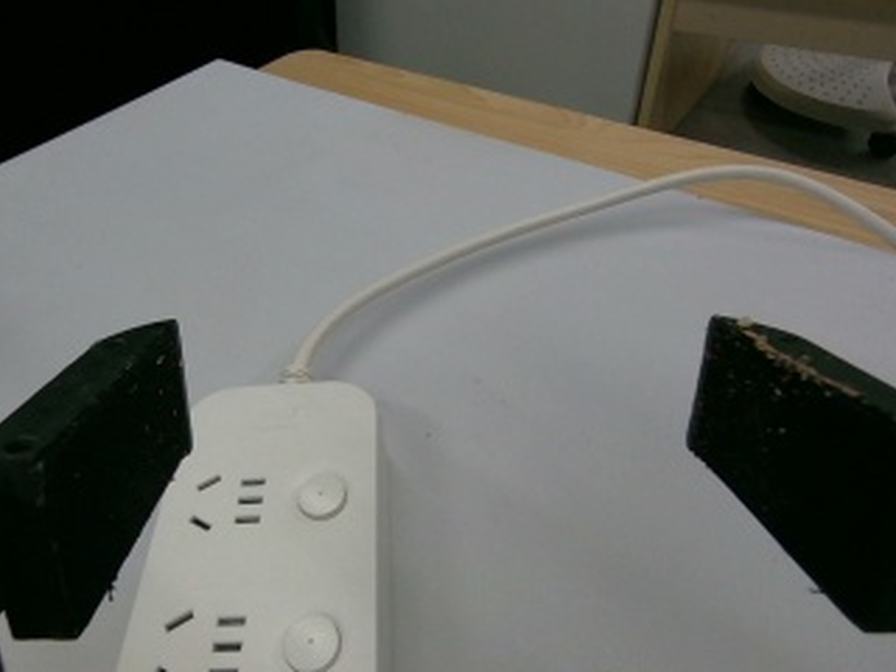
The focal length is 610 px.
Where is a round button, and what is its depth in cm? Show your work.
Location: (312, 637)
Opposite edges: (284, 644), (340, 644)
Span in pixels = 340 - 284 = 56 px
Physical span ≈ 1.4 cm
Depth = focal length × physical span / span in pixels = 610 × 1.4 / 56 = 15.2 cm
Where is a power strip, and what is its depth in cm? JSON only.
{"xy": [264, 592], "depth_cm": 15.9}
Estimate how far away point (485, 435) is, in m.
0.224
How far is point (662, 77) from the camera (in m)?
1.279
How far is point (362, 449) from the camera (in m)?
0.188
